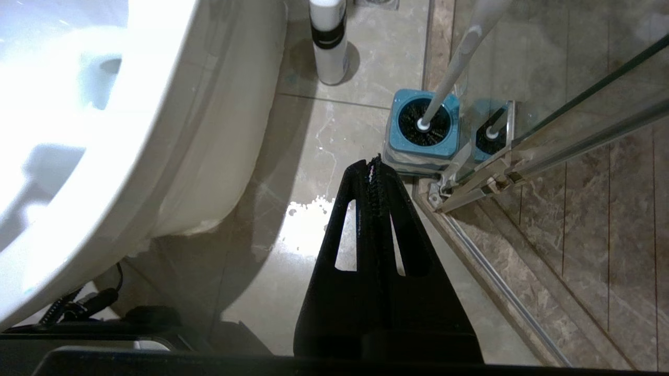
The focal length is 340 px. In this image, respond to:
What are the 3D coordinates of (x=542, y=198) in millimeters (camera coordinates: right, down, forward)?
(378, 21, 606)

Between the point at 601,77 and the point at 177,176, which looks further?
the point at 177,176

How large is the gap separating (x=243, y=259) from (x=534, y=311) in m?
0.52

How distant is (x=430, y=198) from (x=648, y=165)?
1.431 ft

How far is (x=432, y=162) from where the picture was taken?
20.07 inches

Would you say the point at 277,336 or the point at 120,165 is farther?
the point at 277,336

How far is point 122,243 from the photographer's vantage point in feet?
0.96

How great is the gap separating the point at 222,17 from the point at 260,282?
0.46 meters

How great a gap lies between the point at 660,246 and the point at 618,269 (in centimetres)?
9.7

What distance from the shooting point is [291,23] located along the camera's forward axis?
2.367 feet

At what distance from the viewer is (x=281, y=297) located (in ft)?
2.03

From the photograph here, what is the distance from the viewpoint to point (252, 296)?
621mm

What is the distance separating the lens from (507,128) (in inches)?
12.75

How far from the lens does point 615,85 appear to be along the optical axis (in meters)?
0.20

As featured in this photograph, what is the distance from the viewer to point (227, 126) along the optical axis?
0.52 metres

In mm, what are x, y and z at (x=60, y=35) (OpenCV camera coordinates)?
(-351, -194, 428)

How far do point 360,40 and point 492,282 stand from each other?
53.8cm

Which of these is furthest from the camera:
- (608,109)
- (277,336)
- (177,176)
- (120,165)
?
(277,336)

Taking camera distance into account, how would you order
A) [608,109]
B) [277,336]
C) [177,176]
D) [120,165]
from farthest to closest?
1. [277,336]
2. [177,176]
3. [120,165]
4. [608,109]

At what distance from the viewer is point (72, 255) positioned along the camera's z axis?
9.39 inches

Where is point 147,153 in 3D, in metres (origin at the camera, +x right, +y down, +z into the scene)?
(-0.148, -0.027, 0.266)

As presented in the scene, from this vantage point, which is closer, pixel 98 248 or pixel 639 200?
pixel 98 248

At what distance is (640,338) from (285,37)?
85.9 centimetres
